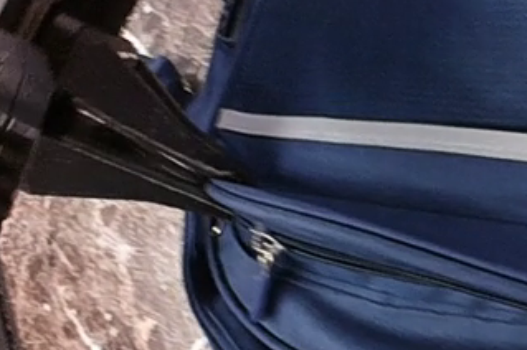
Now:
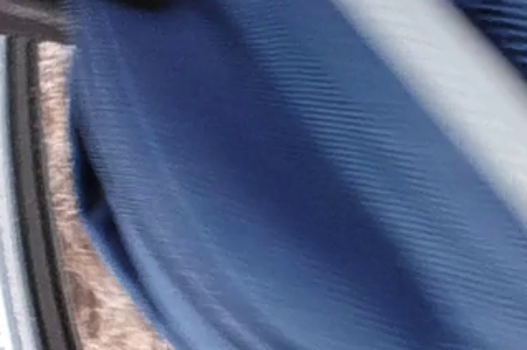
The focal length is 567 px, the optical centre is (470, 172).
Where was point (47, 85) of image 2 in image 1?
[5, 257]
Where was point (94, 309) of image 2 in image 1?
out of view
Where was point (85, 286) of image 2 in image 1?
out of view
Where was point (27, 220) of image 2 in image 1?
out of view
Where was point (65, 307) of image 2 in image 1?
out of view
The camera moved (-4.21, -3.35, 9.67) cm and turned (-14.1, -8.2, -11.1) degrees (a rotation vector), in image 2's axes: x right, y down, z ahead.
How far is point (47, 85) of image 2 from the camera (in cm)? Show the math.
Match in image 1: (5, 257)
Lens distortion: too large to triangulate
Depth ≈ 28.5 cm
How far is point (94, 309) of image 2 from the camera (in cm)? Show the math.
Match in image 1: out of view, so can't triangulate
Depth ≈ 24.7 cm
